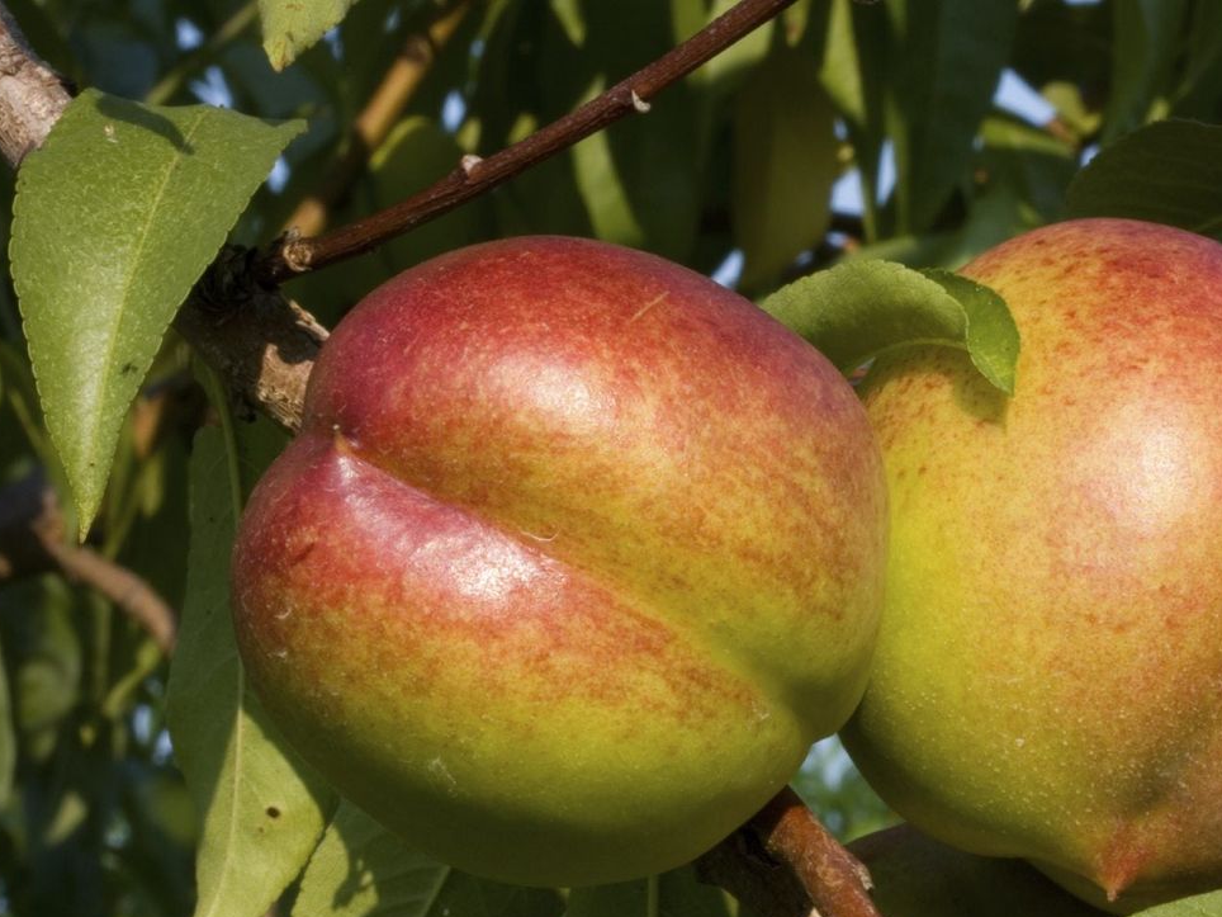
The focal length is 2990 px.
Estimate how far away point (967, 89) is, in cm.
48.2
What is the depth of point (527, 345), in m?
0.291
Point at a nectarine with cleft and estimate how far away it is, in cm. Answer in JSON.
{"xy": [565, 559], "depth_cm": 29.0}
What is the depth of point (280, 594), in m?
0.289
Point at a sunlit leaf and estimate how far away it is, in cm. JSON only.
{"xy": [119, 254], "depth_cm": 30.2}
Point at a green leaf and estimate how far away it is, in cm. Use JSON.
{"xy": [228, 736], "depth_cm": 37.8}
